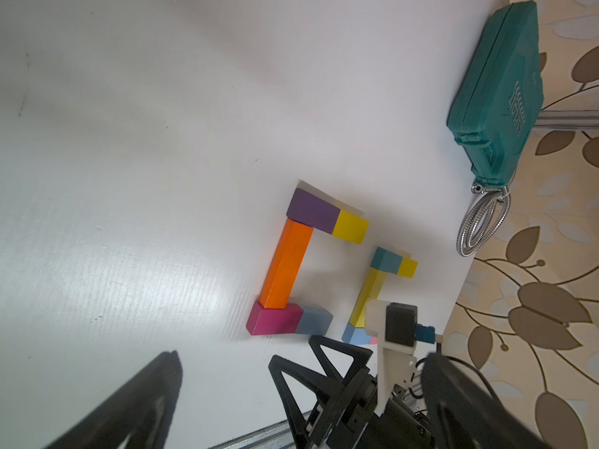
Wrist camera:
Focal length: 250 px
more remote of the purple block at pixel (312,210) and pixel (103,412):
the purple block at pixel (312,210)
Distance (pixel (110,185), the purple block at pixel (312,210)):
16.6 cm
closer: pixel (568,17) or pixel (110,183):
pixel (110,183)
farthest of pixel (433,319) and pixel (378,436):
pixel (433,319)
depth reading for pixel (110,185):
16.5 cm
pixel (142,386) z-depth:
7.5 cm
